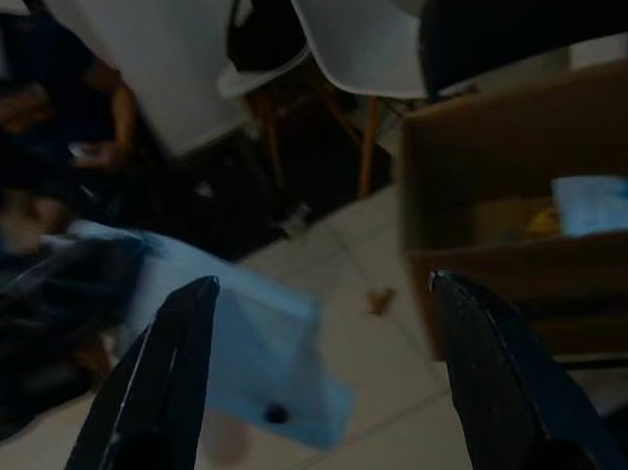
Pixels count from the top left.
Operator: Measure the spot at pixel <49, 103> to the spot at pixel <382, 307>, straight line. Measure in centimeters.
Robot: 93.1 cm
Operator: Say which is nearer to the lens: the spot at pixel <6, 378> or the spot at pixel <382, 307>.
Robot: the spot at pixel <6, 378>
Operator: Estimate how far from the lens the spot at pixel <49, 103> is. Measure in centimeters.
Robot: 114.5 cm
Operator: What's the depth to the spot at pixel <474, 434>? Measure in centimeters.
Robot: 9.0 cm
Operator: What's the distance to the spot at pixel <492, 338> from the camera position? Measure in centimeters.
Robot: 8.2 cm
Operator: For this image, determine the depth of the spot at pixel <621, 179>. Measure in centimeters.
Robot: 61.8 cm
